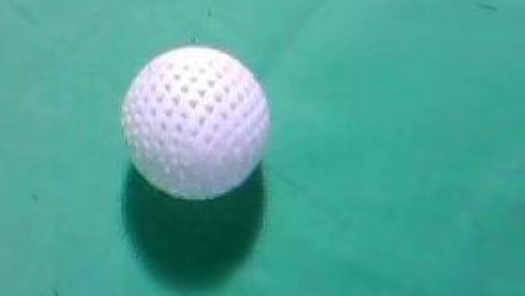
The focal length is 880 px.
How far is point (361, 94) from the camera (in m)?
0.266
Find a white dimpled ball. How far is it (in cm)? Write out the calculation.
Position in the image: (194, 117)
Edges: (196, 47), (196, 198)
Apparent size = 198 − 47 = 151 px
Actual size ≈ 4.0 cm
Depth = focal length × actual size / apparent size = 880 × 4.0 / 151 = 23.3 cm
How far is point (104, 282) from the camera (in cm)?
25.0
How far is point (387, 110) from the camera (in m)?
0.264
